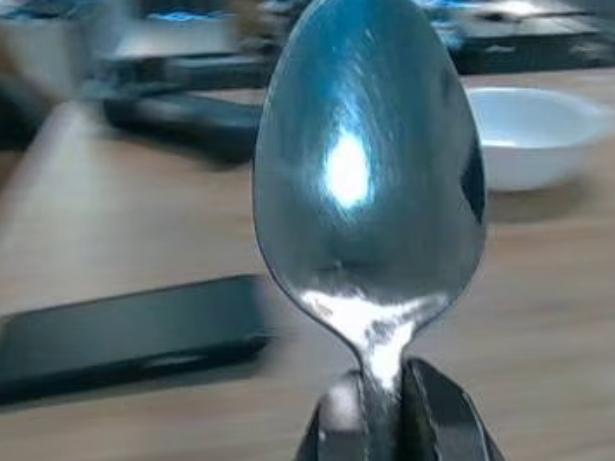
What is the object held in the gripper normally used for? It is used for eating, stirring or scooping food.
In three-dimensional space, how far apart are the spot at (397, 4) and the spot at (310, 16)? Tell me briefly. Looks like 16 millimetres.
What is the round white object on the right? A white bowl.
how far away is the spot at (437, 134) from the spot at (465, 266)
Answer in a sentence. I get 23 millimetres.
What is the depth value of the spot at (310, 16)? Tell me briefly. 133 millimetres from the camera.
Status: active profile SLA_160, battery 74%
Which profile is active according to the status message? The active profile is SLA_160.
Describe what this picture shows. A gripper holds up a shiny metal spoon above a light wooden surface, with a white bowl, a dark flat rectangular object and other blurry items behind it.
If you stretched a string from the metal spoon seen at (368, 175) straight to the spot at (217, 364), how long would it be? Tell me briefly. Looks like 233 millimetres.
